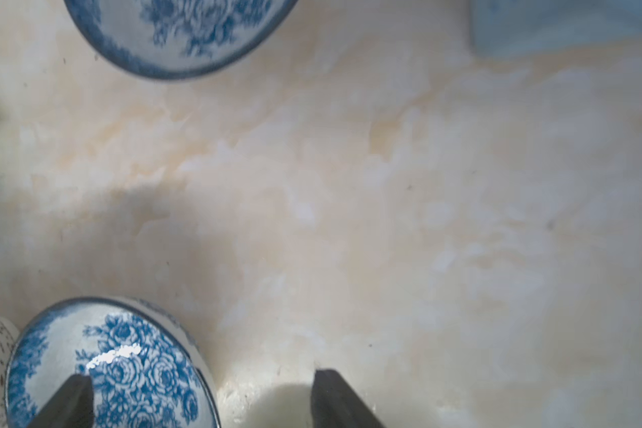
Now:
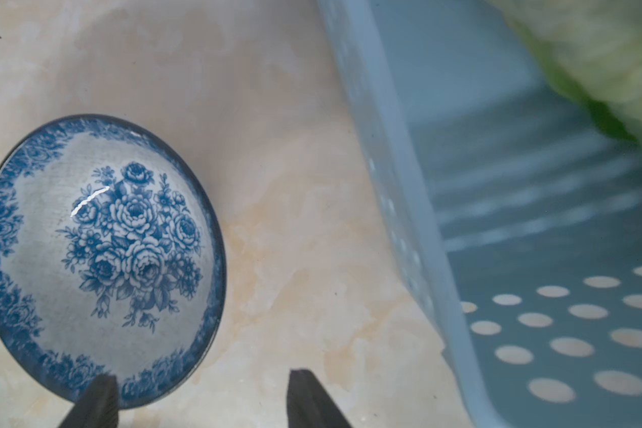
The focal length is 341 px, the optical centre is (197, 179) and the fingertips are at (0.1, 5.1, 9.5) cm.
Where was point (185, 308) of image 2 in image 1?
[246, 36]
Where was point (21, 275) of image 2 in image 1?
out of view
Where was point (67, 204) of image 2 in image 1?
out of view
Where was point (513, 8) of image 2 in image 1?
out of view
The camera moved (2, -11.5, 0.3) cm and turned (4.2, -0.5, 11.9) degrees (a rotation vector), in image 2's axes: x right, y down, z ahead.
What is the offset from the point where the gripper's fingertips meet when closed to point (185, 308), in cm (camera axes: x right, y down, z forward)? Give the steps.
Match in image 1: (246, 36)
Lens distortion: small
Corrected for the turn = (246, 36) rotated by (-4.2, 0.5, -11.9) degrees = (220, 57)
Shift in y = 57 - 308 = -251 px
Pixels from centre = 57 - 179 = -122 px
Depth = (focal length · move down - pixels from centre · move ahead) / shift = (341 · (-11.5) - (-122) · 0.3) / (-251) = (-3921.5 - (-36.6)) / (-251) = -3884.9 / (-251) = 15.5 cm
Right of the camera ≈ -0.5 cm
Down from the camera ≈ 5.4 cm
From the fingertips = (right, down, depth) - fingertips = (-0.5, 5.4, 15.5) - (0.1, 5.1, 9.5) = (-0.6, 0.3, 6.0) cm
Would closing now pinch that exact spot? no
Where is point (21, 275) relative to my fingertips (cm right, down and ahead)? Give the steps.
Match in image 1: out of view, so can't triangulate
Estimated depth ≈ 16.5 cm
Right of the camera ≈ -8.5 cm
Down from the camera ≈ 4.3 cm
From the fingertips = (right, down, depth) - fingertips = (-8.5, 4.3, 16.5) - (0.1, 5.1, 9.5) = (-8.6, -0.8, 7.0) cm
Would closing now pinch that exact spot? no
